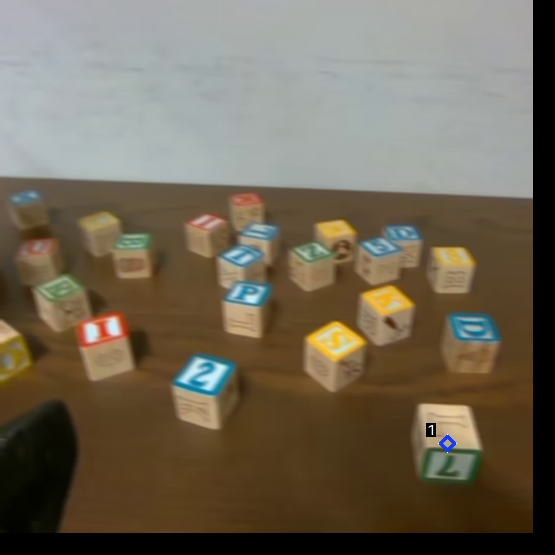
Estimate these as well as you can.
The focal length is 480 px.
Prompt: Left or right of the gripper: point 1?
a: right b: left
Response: a

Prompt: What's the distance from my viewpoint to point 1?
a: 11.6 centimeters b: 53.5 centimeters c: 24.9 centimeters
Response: c

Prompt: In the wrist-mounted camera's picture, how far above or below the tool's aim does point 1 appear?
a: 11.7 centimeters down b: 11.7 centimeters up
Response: a

